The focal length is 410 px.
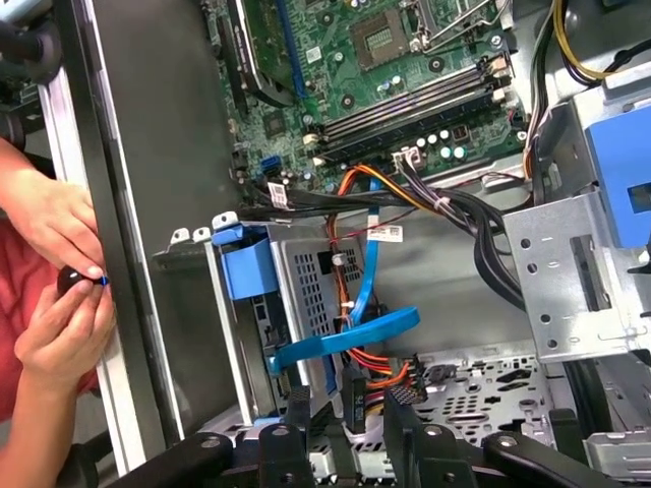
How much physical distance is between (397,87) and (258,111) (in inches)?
5.18

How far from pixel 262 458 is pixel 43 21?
65.7 cm

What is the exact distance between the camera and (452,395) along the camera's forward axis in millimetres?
258

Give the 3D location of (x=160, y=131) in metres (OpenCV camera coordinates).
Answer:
(-0.118, -0.085, 0.290)

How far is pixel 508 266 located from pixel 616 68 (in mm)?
172

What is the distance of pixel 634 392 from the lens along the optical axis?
17.5 centimetres

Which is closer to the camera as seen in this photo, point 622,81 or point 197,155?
point 622,81

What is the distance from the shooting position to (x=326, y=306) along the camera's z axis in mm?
264

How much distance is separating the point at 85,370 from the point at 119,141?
1.126 ft

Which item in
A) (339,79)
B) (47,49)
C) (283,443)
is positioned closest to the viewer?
(283,443)

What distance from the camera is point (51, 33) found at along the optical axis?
1.700ft

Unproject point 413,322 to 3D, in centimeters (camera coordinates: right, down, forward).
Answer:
(4.3, 3.5, 19.2)

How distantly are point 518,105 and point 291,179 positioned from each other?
0.615 ft

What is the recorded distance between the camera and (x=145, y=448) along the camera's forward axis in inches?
9.22

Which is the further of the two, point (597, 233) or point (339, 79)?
point (339, 79)

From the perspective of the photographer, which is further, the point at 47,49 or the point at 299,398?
the point at 47,49

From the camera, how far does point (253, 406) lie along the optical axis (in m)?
0.229

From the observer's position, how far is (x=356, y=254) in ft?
1.084

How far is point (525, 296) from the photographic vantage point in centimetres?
16.0

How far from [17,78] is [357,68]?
6.903ft

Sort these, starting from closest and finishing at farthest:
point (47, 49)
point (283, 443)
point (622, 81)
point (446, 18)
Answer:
point (283, 443) → point (622, 81) → point (446, 18) → point (47, 49)

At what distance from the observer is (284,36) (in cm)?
34.6

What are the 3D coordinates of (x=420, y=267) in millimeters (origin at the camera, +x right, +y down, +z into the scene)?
(82, 16, 339)
